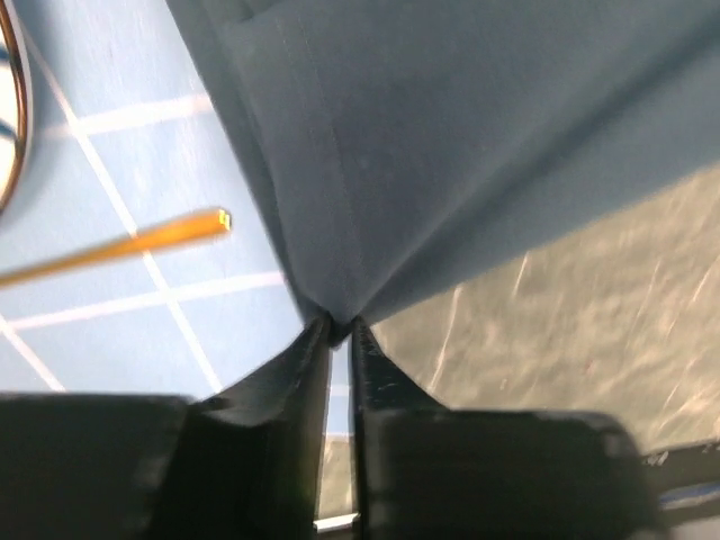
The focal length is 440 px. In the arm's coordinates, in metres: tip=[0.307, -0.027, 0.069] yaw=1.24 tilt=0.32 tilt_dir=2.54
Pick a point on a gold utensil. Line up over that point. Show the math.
Gold utensil: pixel (208, 224)
Going straight down, the gripper lands at: (335, 240)
Gap right in the image ≈ -0.054 m
Gap up in the image ≈ 0.010 m
Image right, in the arm's axes = (cos(yaw), sin(yaw)) = (cos(1.24), sin(1.24)) = (0.325, 0.946)
Image up, in the arm's axes = (-sin(yaw), cos(yaw)) = (-0.946, 0.325)
Move = gap right × image right + gap up × image up = -0.054 × (0.325, 0.946) + 0.010 × (-0.946, 0.325) = (-0.027, -0.048) m
New position = tip + move = (0.307, -0.027) + (-0.027, -0.048) = (0.280, -0.075) m
Distance to move = √((-0.027)² + (-0.048)²) = 0.055 m
Lined up before the move (within 0.02 m)? 0.055 ≥ 0.02, so no
